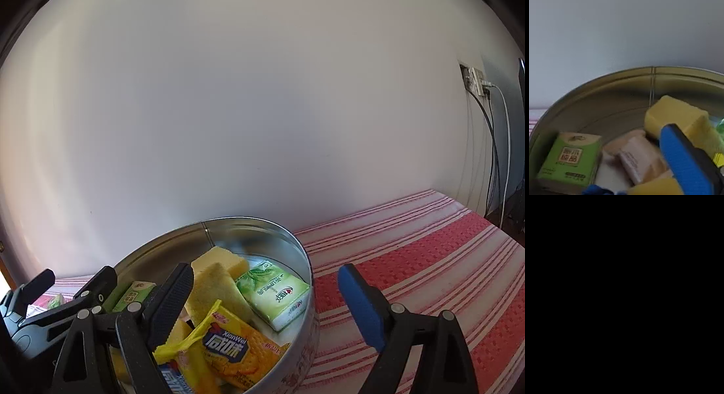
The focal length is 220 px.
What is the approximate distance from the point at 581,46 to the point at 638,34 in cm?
7.8

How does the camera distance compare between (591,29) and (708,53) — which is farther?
(708,53)

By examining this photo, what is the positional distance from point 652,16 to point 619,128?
0.150 m

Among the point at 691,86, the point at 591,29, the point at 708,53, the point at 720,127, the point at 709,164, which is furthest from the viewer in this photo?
the point at 708,53

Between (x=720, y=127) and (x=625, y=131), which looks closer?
(x=720, y=127)

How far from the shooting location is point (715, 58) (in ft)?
1.061

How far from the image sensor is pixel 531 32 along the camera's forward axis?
0.254 meters

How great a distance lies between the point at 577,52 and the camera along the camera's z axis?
280 mm

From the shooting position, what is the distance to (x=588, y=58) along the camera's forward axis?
289 mm

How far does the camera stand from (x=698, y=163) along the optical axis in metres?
0.087

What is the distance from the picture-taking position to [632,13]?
0.868ft

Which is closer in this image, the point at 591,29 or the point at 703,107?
the point at 591,29

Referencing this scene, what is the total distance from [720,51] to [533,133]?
11.41 inches

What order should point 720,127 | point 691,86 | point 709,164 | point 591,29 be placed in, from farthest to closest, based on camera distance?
point 691,86 > point 591,29 > point 720,127 > point 709,164

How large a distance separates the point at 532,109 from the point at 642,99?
0.167 m

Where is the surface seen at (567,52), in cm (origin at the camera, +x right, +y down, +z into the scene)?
(-7.8, -6.0, 27.9)

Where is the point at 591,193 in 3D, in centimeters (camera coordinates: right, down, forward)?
(-2.1, 7.0, 14.4)

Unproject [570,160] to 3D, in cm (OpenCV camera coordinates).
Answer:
(-5.1, 6.1, 19.7)

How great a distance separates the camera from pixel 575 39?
0.271 m

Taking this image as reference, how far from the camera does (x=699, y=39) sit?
301 mm

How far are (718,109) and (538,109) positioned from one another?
0.859 feet

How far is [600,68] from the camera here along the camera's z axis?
299mm

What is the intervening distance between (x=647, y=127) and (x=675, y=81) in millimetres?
85
